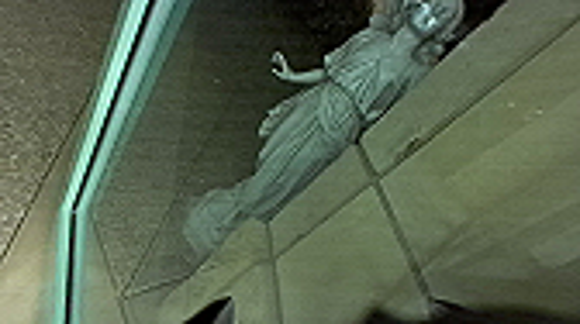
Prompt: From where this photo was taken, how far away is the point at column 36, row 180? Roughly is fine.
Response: It's 1.28 m away.

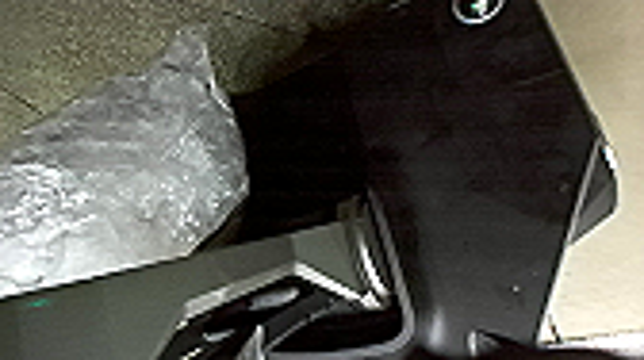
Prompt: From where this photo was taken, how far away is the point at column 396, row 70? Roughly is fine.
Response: It's 0.44 m away.

